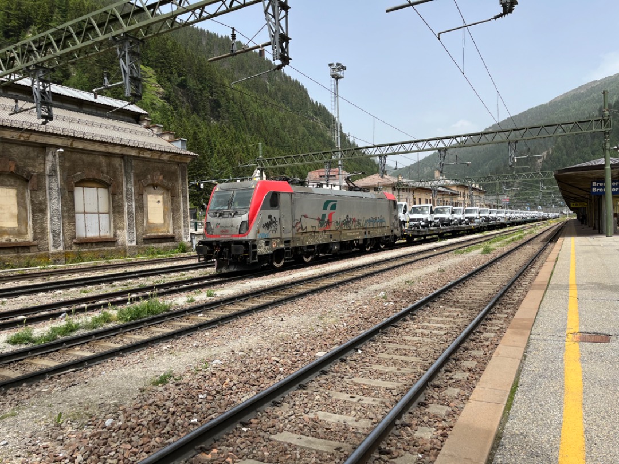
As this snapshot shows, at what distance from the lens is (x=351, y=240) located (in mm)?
20297

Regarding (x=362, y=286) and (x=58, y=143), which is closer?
(x=362, y=286)

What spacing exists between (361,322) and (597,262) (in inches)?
424

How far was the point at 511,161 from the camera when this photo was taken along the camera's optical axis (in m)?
29.4

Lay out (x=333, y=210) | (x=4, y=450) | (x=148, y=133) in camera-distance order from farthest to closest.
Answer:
(x=148, y=133), (x=333, y=210), (x=4, y=450)

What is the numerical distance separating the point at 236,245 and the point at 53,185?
12533 millimetres

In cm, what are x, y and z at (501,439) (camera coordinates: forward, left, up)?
(343, -148, -160)

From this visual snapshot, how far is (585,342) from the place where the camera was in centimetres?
582

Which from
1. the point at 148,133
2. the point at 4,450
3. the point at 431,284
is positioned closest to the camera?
the point at 4,450

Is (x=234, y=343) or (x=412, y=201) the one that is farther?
(x=412, y=201)

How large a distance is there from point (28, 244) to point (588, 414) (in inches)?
868

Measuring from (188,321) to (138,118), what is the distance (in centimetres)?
2561

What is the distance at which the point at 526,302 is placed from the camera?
28.0 feet

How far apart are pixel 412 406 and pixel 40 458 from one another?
3.18 m

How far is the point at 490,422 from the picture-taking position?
12.0 feet

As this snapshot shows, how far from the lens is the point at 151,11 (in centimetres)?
1238

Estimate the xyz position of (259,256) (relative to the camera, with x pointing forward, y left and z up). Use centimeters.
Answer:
(1448, 162, -79)

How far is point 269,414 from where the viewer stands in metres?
4.20

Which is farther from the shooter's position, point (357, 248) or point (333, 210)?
point (357, 248)

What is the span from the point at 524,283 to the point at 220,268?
354 inches

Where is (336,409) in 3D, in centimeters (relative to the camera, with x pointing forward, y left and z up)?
(431, -26, -172)

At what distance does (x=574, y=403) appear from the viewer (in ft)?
13.0

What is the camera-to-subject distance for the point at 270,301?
382 inches
